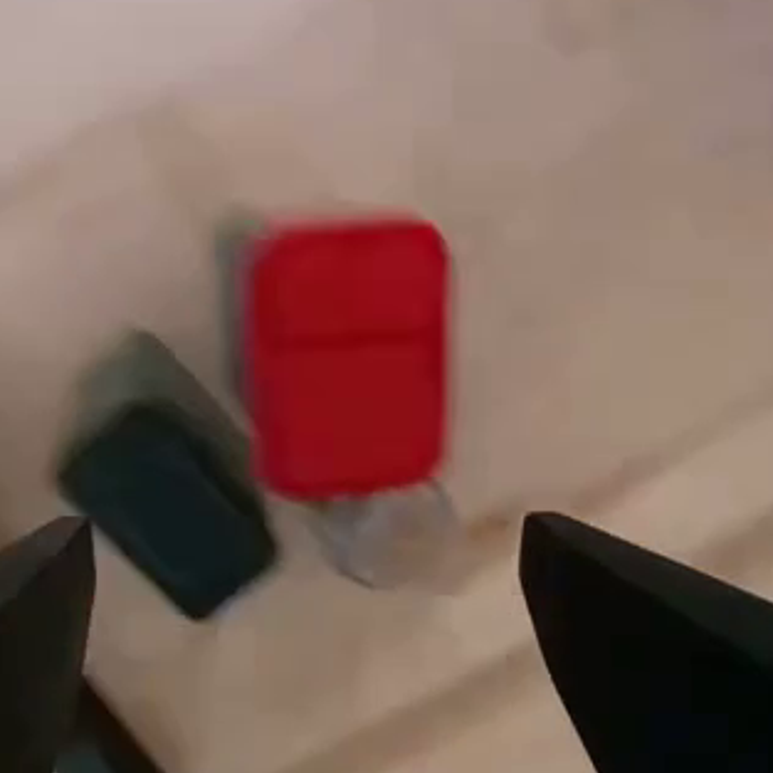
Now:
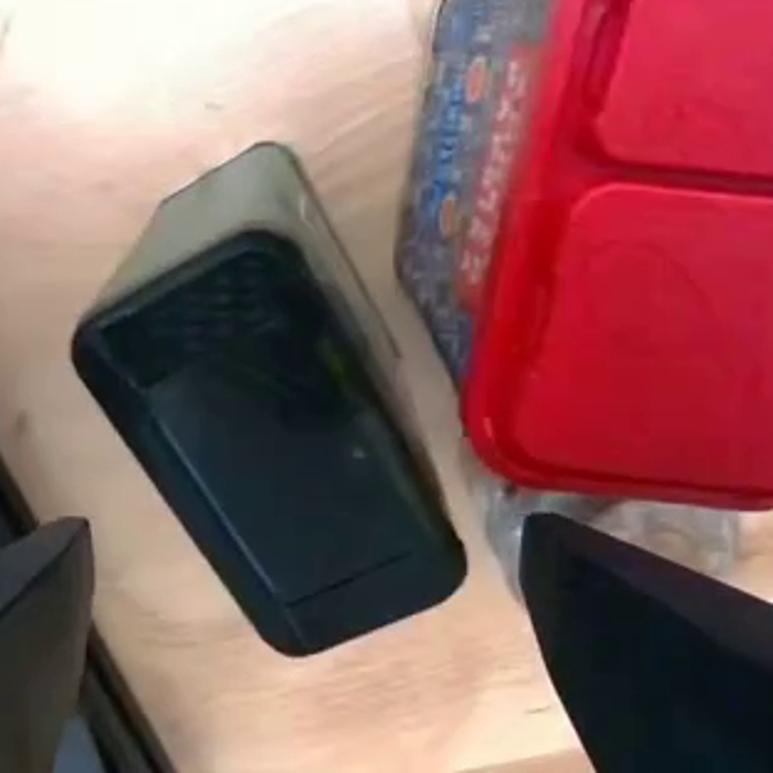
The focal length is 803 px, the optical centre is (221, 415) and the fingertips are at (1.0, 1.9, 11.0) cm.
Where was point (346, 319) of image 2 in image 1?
[187, 427]
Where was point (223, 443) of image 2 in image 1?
[144, 510]
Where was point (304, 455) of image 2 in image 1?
[182, 502]
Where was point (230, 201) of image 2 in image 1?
[118, 383]
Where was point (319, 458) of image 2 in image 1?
[190, 502]
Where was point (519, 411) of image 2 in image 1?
[286, 460]
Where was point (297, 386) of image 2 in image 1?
[172, 474]
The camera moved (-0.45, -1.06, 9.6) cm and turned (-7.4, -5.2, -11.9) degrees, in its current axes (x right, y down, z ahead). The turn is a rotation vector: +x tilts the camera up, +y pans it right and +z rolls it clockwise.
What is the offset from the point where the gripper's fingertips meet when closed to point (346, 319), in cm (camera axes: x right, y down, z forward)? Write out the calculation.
In image 1: (187, 427)
Lens distortion: small
With the camera's turn undone = (187, 427) rotated by (7.4, 5.2, 11.9) degrees = (269, 324)
Shift in x = 269 − 346 = -77 px
Pixels from centre = 269 − 221 = 48 px
Depth = (focal length × move right − pixels from centre × move ahead) ÷ shift = (803 × (-0.45) − 48 × 9.6) ÷ (-77) = (-361.35 − 460.8) ÷ (-77) = -822.15 ÷ (-77) = 10.7 cm
Right of the camera = (x − centre x) × depth ÷ focal length = (346 − 221) × 10.7 ÷ 803 = 1.7 cm
Down from the camera = (y − centre y) × depth ÷ focal length = (319 − 415) × 10.7 ÷ 803 = -1.3 cm
From the fingertips = (right, down, depth) − fingertips = (1.7, -1.3, 10.7) − (1.0, 1.9, 11.0) = (0.7, -3.2, -0.3) cm
If I closed now, would that point be between the fingertips? no
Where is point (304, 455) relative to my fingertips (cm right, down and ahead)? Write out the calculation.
In image 1: (182, 502)
Lens distortion: small
With the camera's turn undone = (182, 502) rotated by (7.4, 5.2, 11.9) degrees = (248, 396)
Shift in y = 396 − 455 = -59 px
Pixels from centre = 396 − 415 = -19 px
Depth = (focal length × move down − pixels from centre × move ahead) ÷ shift = (803 × (-1.06) − (-19) × 9.6) ÷ (-59) = (-851.18 − (-182.4)) ÷ (-59) = -668.78 ÷ (-59) = 11.3 cm
Right of the camera = (x − centre x) × depth ÷ focal length = (304 − 221) × 11.3 ÷ 803 = 1.2 cm
Down from the camera = (y − centre y) × depth ÷ focal length = (455 − 415) × 11.3 ÷ 803 = 0.6 cm
From the fingertips = (right, down, depth) − fingertips = (1.2, 0.6, 11.3) − (1.0, 1.9, 11.0) = (0.2, -1.3, 0.3) cm
If I closed now, would that point be between the fingertips? maybe
